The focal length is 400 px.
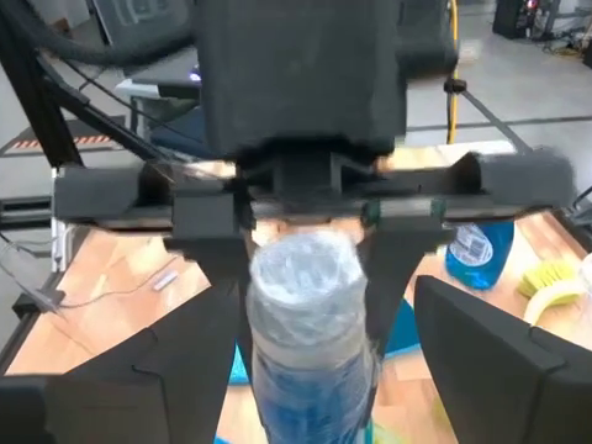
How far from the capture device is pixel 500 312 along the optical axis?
82mm

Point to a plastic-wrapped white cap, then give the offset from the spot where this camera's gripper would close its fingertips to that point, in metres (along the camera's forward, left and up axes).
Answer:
[308,278], offset (-0.012, 0.006, 0.006)

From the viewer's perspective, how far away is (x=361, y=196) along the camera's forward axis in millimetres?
151

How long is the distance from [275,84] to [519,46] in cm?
501.7

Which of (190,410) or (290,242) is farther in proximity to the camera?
(290,242)

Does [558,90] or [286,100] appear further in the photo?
[558,90]

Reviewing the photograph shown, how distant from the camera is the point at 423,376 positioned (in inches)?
16.00

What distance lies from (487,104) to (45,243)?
125.73 inches

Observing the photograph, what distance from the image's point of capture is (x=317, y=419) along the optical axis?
0.368 feet

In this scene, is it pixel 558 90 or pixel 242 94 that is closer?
pixel 242 94

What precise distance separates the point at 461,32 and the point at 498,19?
39.5 cm

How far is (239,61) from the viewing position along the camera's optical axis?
91 mm

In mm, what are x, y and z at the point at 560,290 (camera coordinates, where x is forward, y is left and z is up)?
(453, -301, -78)

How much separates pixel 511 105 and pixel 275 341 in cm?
344.1

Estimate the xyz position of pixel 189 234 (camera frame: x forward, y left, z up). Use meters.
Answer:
(0.133, 0.036, -0.004)

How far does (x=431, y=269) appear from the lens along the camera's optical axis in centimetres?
52.8

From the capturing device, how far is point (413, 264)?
0.136 m

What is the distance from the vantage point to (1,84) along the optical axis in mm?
4024
